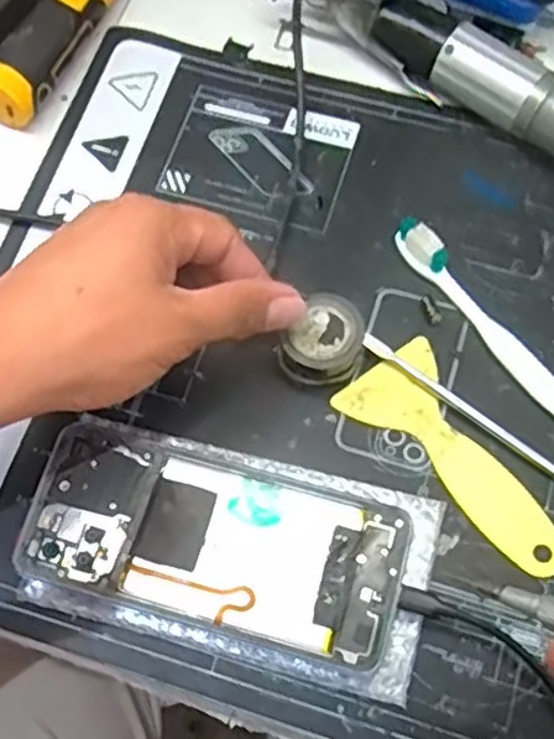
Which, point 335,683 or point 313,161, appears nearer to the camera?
point 335,683

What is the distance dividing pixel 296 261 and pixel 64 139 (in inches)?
5.94

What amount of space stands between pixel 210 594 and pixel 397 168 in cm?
25.7

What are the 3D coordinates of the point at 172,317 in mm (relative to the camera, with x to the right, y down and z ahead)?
(-42, -19, 301)

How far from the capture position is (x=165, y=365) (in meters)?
0.305

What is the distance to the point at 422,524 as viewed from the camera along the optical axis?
12.96 inches

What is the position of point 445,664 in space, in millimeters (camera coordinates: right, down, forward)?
(73, 126, 307)

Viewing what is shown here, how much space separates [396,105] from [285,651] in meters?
0.311

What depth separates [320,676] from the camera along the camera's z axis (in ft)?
0.970

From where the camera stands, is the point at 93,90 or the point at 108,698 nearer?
the point at 93,90

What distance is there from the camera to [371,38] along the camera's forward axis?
0.450 metres

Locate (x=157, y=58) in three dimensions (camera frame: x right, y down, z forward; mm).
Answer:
(-70, -172, 462)

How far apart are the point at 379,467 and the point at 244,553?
7.9 cm

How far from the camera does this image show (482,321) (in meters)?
0.388

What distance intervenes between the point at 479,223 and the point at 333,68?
12.8cm

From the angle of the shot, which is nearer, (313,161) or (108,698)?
(313,161)

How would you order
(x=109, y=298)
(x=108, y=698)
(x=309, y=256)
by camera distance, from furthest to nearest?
(x=108, y=698), (x=309, y=256), (x=109, y=298)

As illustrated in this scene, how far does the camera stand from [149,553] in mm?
310

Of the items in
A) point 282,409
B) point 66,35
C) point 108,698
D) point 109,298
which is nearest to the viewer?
point 109,298

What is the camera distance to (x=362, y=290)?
394 millimetres

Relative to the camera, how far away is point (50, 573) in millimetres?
306

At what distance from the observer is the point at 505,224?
0.416m

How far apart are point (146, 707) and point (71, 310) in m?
0.378
